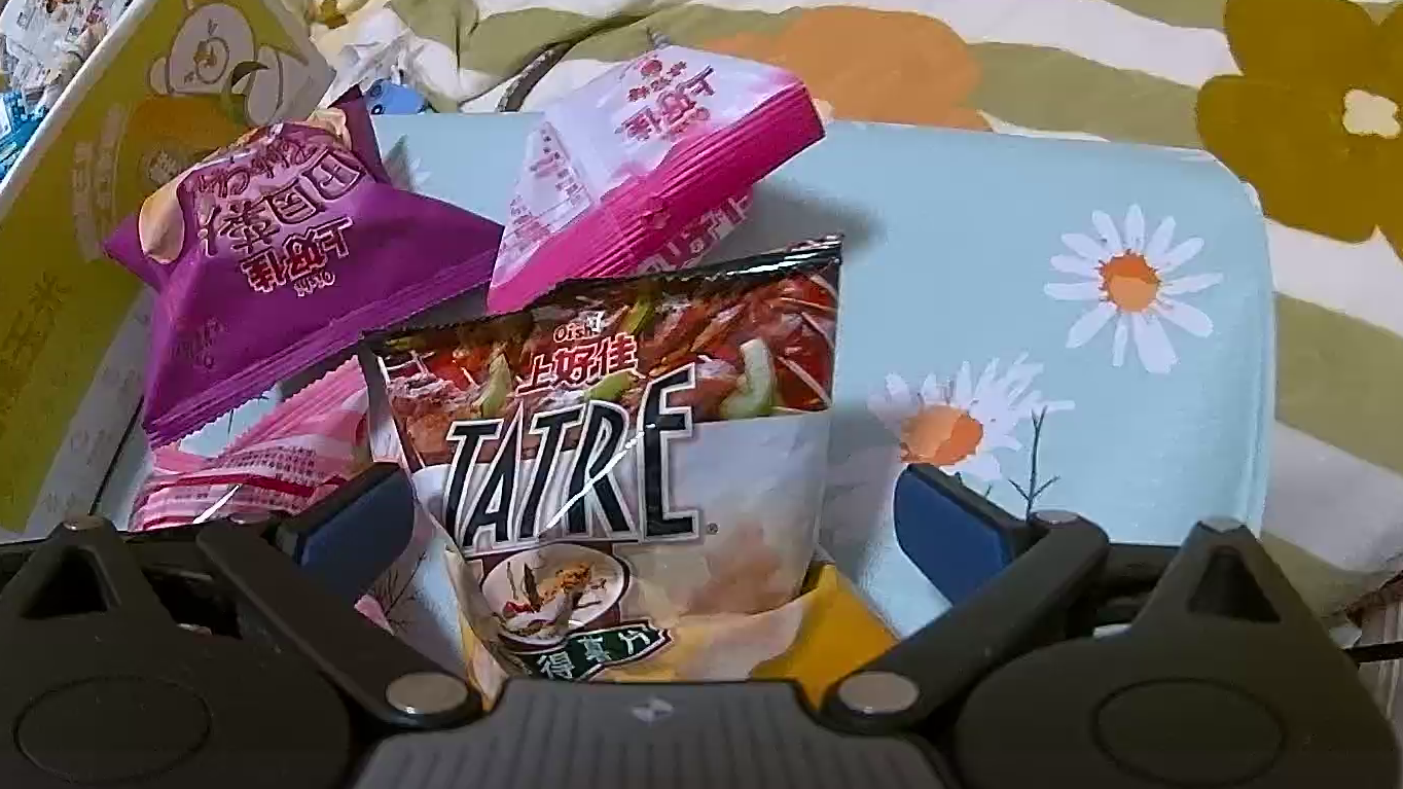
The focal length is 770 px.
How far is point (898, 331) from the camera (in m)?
0.21
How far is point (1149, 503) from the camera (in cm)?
15.4
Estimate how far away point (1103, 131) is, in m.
0.41
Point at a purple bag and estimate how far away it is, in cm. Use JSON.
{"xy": [286, 248], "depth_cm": 22.4}
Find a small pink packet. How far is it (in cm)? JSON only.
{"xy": [640, 165], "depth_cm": 19.3}
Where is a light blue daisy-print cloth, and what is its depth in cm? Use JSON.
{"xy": [1069, 303], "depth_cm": 19.1}
